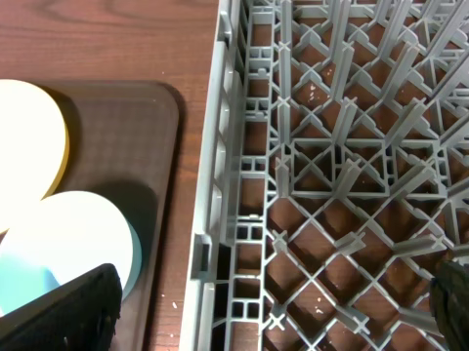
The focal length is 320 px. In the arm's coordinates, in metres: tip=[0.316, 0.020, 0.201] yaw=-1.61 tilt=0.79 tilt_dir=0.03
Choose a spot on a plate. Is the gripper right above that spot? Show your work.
Plate: pixel (5, 146)
Spot straight below the gripper: (285, 291)
Offset right in the image ≈ -0.309 m
Offset up in the image ≈ 0.147 m
Image right, in the arm's axes = (cos(yaw), sin(yaw)) = (cos(-1.61), sin(-1.61)) = (-0.039, -0.999)
Image up, in the arm's axes = (-sin(yaw), cos(yaw)) = (0.999, -0.039)
Move = offset right × image right + offset up × image up = -0.309 × (-0.039, -0.999) + 0.147 × (0.999, -0.039) = (0.159, 0.303) m
Target = tip + move = (0.316, 0.020) + (0.159, 0.303) = (0.475, 0.323) m
Length of the move = √(0.159² + 0.303²) = 0.342 m
Lined up (within 0.02 m)? 0.342 ≥ 0.02, so no
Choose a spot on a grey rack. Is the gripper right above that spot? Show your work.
Grey rack: pixel (371, 166)
Spot straight below the gripper: (285, 291)
Offset right in the image ≈ 0.083 m
Offset up in the image ≈ 0.111 m
Image right, in the arm's axes = (cos(yaw), sin(yaw)) = (cos(-1.61), sin(-1.61)) = (-0.039, -0.999)
Image up, in the arm's axes = (-sin(yaw), cos(yaw)) = (0.999, -0.039)
Move = offset right × image right + offset up × image up = 0.083 × (-0.039, -0.999) + 0.111 × (0.999, -0.039) = (0.108, -0.087) m
Target = tip + move = (0.316, 0.020) + (0.108, -0.087) = (0.424, -0.067) m
Length of the move = √(0.108² + (-0.087)²) = 0.139 m
Lined up (within 0.02 m)? 0.139 ≥ 0.02, so no
